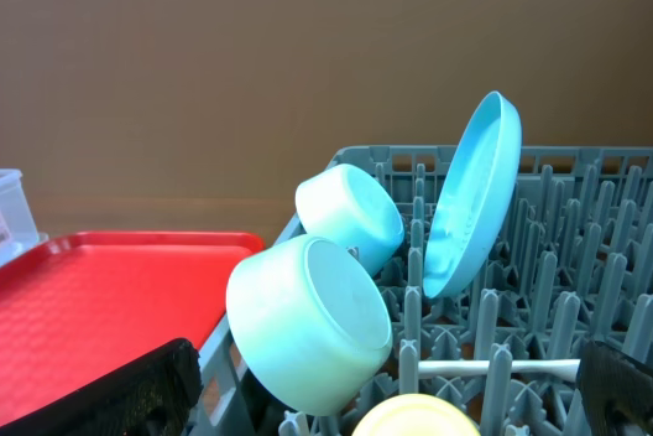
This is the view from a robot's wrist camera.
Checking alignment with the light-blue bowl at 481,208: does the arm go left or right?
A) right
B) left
A
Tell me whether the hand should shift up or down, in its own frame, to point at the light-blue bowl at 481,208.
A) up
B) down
B
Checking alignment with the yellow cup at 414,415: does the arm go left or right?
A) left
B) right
B
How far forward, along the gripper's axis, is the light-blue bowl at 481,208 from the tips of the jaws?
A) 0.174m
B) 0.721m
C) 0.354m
A
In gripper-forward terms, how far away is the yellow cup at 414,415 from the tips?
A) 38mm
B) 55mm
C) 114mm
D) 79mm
B
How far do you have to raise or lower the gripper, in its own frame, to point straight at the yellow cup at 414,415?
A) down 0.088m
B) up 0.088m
A
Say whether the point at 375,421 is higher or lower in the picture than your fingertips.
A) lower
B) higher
A
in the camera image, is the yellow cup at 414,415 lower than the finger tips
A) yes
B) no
A
